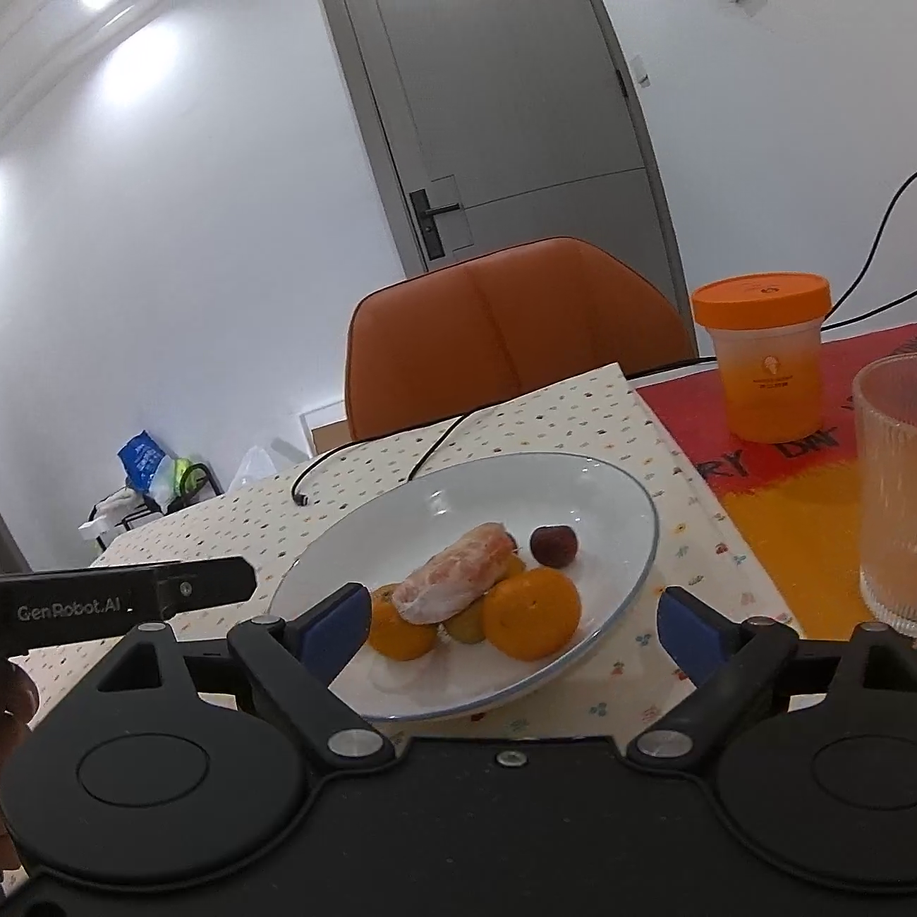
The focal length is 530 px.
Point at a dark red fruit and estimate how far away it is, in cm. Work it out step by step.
Pixel: (554, 544)
Opposite edges: (529, 547), (578, 547)
Apparent span = 578 − 529 = 49 px
Real span ≈ 2.6 cm
Distance from the camera = focal length × real span / apparent span = 530 × 2.6 / 49 = 28.1 cm
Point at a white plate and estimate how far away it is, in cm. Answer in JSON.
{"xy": [610, 493], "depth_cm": 28.9}
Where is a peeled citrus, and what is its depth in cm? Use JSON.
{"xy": [458, 572], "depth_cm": 22.8}
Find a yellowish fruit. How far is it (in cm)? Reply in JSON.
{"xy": [465, 625], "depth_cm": 23.9}
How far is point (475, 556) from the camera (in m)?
0.24
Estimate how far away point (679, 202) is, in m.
1.47
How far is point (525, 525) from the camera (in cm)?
32.2
